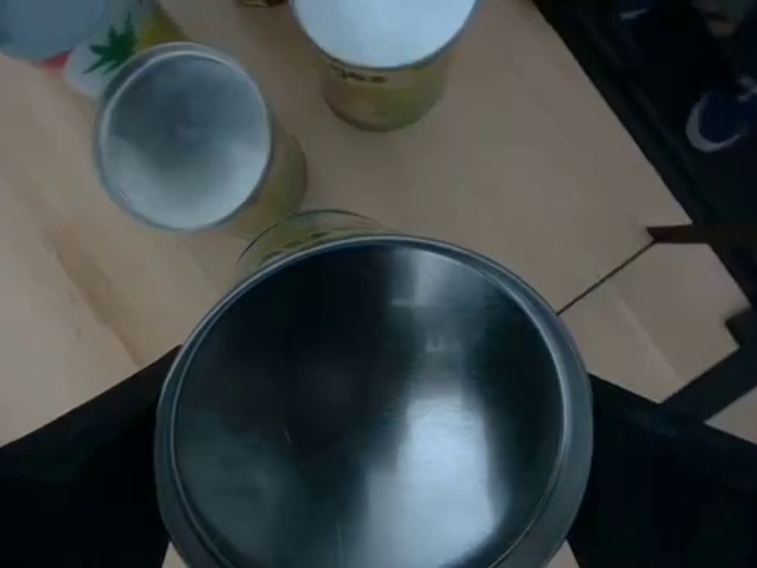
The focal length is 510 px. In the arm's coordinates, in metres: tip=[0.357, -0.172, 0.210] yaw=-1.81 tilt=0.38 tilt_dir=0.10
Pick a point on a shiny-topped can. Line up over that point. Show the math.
Shiny-topped can: at (78, 37)
Going straight down, the gripper lands at: (372, 378)
Offset right in the image ≈ -0.122 m
Offset up in the image ≈ 0.123 m
Image right, in the arm's axes = (cos(yaw), sin(yaw)) = (cos(-1.81), sin(-1.81)) = (-0.237, -0.972)
Image up, in the arm's axes = (-sin(yaw), cos(yaw)) = (0.972, -0.237)
Move = offset right × image right + offset up × image up = -0.122 × (-0.237, -0.972) + 0.123 × (0.972, -0.237) = (0.148, 0.089) m
New position = tip + move = (0.357, -0.172) + (0.148, 0.089) = (0.505, -0.083) m
Length of the move = √(0.148² + 0.089²) = 0.173 m
Lined up to begin with (within 0.02 m)? 0.173 ≥ 0.02, so no
